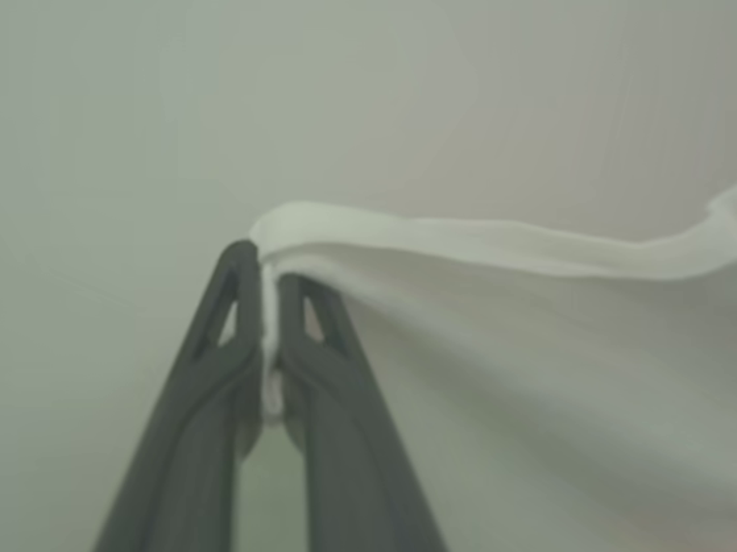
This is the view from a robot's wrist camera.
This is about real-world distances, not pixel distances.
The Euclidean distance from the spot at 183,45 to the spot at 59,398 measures 13.8 cm.
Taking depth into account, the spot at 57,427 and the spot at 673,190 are 24.7 cm apart.
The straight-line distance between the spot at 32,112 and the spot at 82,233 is 4.7 cm.
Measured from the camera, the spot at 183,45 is 22.1 cm away.
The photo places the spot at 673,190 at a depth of 25.3 cm.
